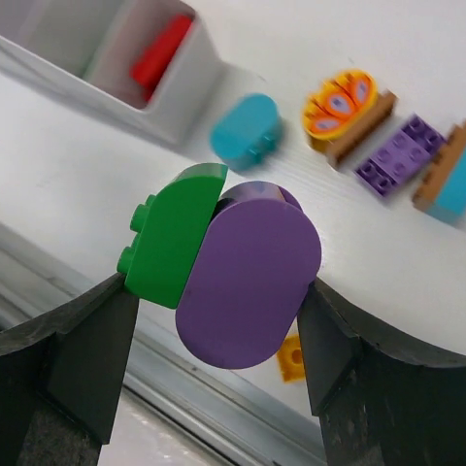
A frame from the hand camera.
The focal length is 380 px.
the purple lego near (413,146) width estimate: 3 centimetres
the purple lego near (413,146) overall length: 6 centimetres
the purple lego near (413,146) depth from viewpoint: 28 centimetres
